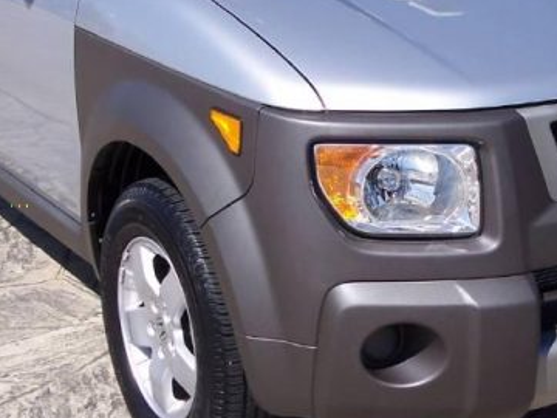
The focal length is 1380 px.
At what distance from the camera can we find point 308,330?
3.29 meters

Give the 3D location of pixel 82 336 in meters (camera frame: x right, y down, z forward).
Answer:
(-0.70, 0.46, 4.99)

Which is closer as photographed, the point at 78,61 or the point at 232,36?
the point at 232,36

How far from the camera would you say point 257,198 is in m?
3.31

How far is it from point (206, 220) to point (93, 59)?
0.82 m

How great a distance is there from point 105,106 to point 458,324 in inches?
50.5

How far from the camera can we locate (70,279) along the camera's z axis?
556 cm

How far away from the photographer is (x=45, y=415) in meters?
4.42

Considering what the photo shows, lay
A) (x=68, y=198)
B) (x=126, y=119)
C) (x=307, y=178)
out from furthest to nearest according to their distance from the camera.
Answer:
(x=68, y=198)
(x=126, y=119)
(x=307, y=178)

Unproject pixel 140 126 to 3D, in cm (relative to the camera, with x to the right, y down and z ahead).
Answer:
(-37, -22, 373)

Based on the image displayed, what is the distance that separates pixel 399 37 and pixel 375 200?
0.44 meters

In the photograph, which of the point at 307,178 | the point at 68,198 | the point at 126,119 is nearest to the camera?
the point at 307,178

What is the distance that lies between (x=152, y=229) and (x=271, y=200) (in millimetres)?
570

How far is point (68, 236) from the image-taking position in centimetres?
451

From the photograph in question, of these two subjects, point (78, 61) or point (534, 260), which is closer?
point (534, 260)

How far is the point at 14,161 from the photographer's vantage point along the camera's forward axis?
193 inches

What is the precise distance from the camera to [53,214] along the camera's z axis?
15.1 feet

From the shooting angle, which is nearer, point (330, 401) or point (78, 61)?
point (330, 401)

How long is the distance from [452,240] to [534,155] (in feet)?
0.92

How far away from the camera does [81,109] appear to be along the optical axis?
415cm

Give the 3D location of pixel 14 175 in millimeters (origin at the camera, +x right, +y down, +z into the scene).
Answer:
(-940, -120, 4943)

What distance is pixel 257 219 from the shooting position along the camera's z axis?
3.32m

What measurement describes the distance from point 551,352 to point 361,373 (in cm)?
47
